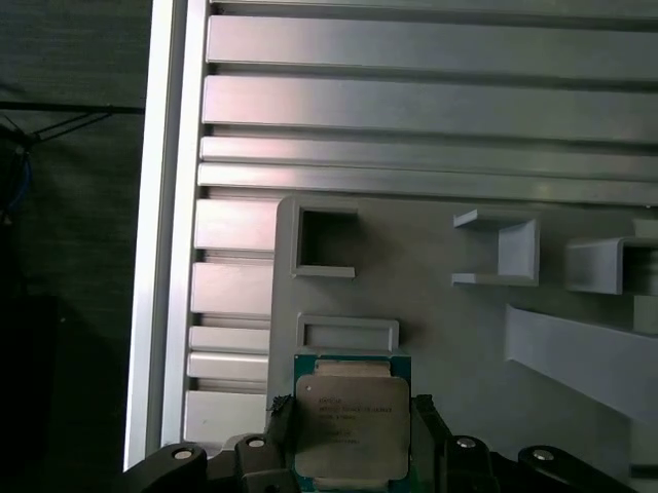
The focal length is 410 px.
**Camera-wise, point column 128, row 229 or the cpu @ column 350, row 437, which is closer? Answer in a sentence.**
Of point column 128, row 229 and the cpu @ column 350, row 437, the shallower in depth is the cpu @ column 350, row 437.

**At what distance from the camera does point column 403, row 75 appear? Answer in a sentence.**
Seen from the camera, point column 403, row 75 lies at a depth of 10.2 in.

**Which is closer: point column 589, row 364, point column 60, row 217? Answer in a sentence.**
Of point column 589, row 364 and point column 60, row 217, nearest the camera position is point column 589, row 364.

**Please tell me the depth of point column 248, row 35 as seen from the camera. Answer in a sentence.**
Point column 248, row 35 has a depth from the camera of 10.2 in.

